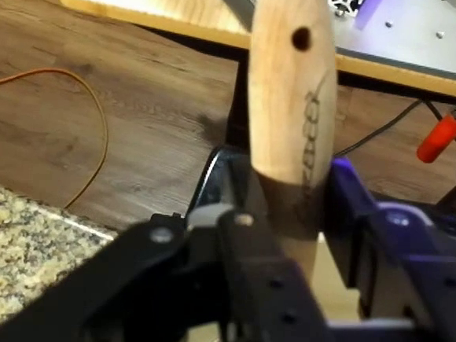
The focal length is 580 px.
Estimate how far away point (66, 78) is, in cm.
149.5
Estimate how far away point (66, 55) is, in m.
1.52
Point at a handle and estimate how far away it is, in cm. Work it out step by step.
Position in the image: (294, 76)
Edge pixels: (249, 114), (334, 114)
Span in the image = 334 - 249 = 85 px
True span ~ 2.2 cm
Depth = focal length * true span / span in the image = 580 * 2.2 / 85 = 15.0 cm
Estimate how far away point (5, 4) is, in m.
1.60
